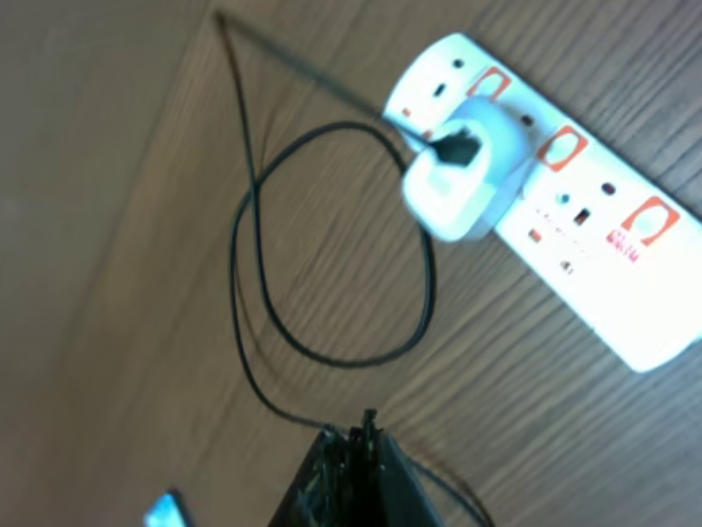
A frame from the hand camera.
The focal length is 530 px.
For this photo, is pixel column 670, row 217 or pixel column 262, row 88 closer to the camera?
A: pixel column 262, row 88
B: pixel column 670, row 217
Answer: B
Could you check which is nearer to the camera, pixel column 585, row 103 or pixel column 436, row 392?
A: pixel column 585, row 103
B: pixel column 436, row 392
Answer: A
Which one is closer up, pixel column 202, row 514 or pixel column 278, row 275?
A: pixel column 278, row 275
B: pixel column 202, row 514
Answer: A
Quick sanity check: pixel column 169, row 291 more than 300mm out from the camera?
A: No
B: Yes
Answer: B
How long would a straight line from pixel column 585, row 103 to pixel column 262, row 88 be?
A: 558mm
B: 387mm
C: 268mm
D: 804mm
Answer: C
